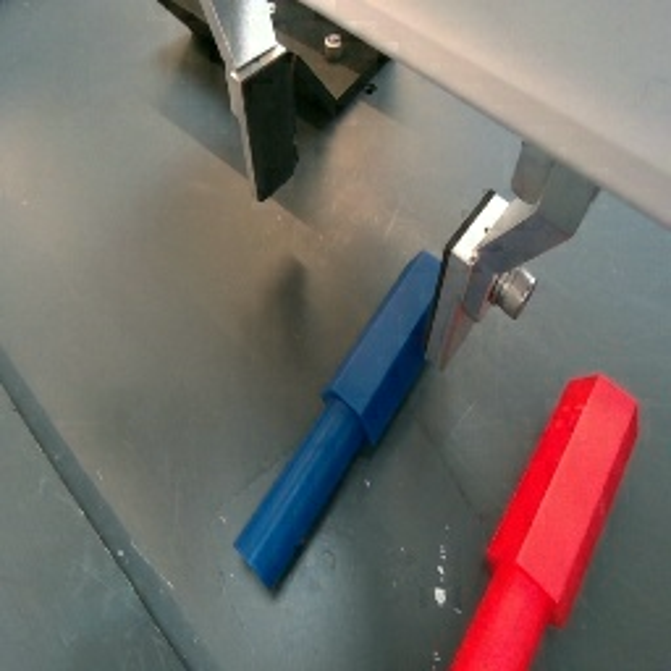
- What's the z-distance of the spot at pixel <22, 239> from the camera?
[1] 19.2 centimetres
[2] 44.1 centimetres
[3] 66.9 centimetres
[4] 29.1 centimetres
- [1]
- what's the real distance the spot at pixel <114, 307> to the spot at pixel <132, 441>
[1] 5.0 centimetres
[2] 2.3 centimetres
[3] 10.8 centimetres
[4] 1.1 centimetres
- [1]
- Tell me the distance from the viewpoint to the spot at pixel <132, 441>.
[1] 76.7 centimetres
[2] 25.4 centimetres
[3] 14.6 centimetres
[4] 44.1 centimetres
- [3]
- What's the as-the-crow-flies distance from the spot at pixel <22, 239> to the spot at pixel <140, 161>?
[1] 6.1 centimetres
[2] 3.8 centimetres
[3] 2.4 centimetres
[4] 9.8 centimetres
- [1]
- Need to know if the spot at pixel <169, 617> is further from the camera than the spot at pixel <114, 307>.
[1] No
[2] Yes
- [1]
- Is it the spot at pixel <140, 161> or the spot at pixel <263, 108> that's farther from the camera?
[1] the spot at pixel <140, 161>
[2] the spot at pixel <263, 108>
- [1]
- Can you tell how far the spot at pixel <182, 559> is from the camera?
[1] 12.8 centimetres
[2] 18.3 centimetres
[3] 9.0 centimetres
- [1]
